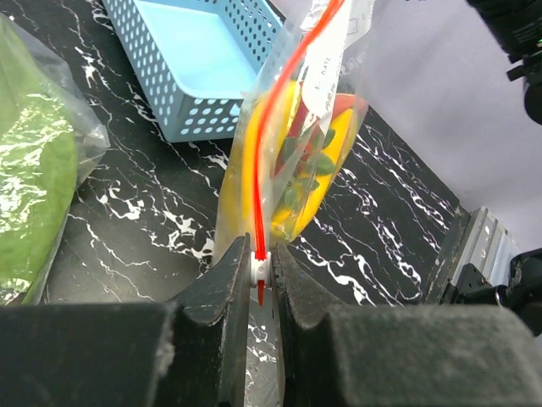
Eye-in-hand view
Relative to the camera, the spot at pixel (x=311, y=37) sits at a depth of 0.153 m.
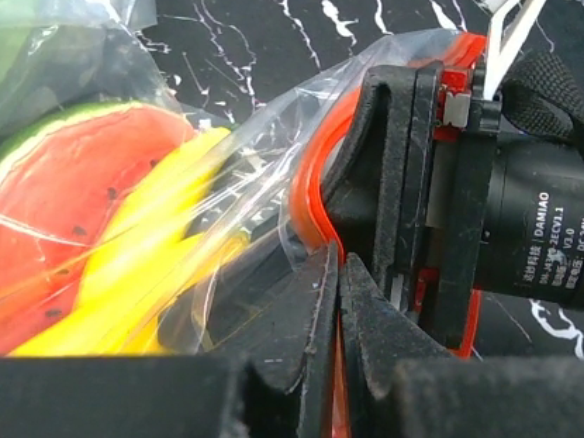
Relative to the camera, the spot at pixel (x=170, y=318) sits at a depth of 0.201 m.
